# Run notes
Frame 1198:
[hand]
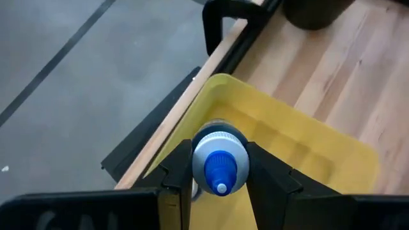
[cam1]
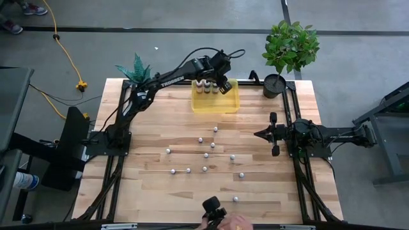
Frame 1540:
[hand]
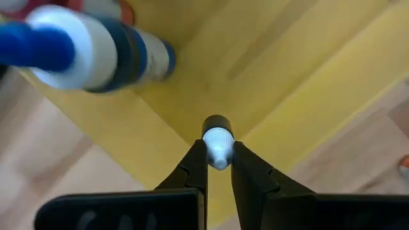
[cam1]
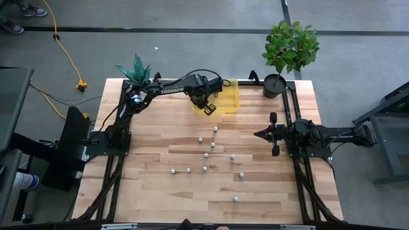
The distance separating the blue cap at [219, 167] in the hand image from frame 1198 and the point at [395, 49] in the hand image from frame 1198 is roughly 0.355 meters.
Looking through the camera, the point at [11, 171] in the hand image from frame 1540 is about 0.207 meters away.
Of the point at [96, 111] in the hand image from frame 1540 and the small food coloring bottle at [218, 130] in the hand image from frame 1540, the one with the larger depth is the point at [96, 111] in the hand image from frame 1540.
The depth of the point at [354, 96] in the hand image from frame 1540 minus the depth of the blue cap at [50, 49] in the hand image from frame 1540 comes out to 0.094 meters.
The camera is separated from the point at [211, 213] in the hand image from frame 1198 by 0.253 meters.
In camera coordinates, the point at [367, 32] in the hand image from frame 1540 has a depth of 0.143 meters.
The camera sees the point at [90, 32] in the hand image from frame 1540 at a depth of 0.068 meters.
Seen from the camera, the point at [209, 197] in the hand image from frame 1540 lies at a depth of 0.188 meters.
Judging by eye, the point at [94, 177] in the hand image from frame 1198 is 1.127 meters from the camera.
